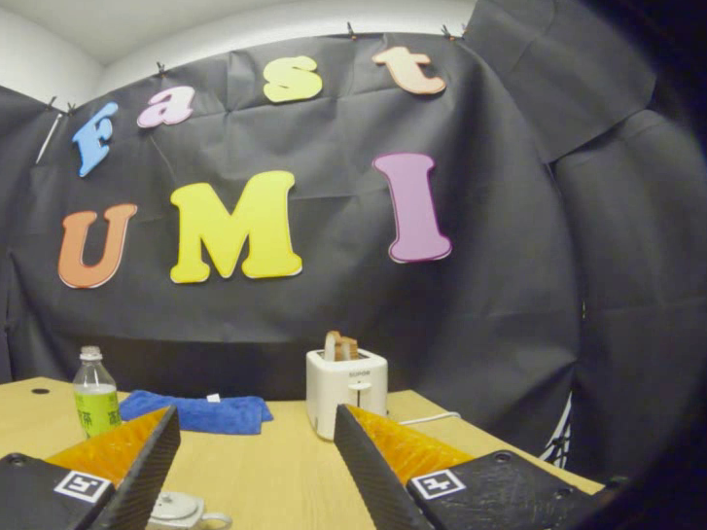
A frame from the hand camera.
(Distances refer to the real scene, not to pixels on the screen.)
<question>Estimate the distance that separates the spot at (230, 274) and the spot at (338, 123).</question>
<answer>About 0.585 meters, straight-line.</answer>
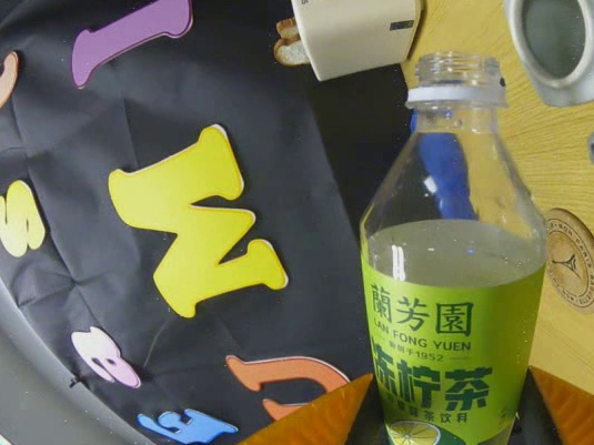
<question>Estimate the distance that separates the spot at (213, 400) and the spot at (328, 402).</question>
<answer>About 0.857 meters, straight-line.</answer>
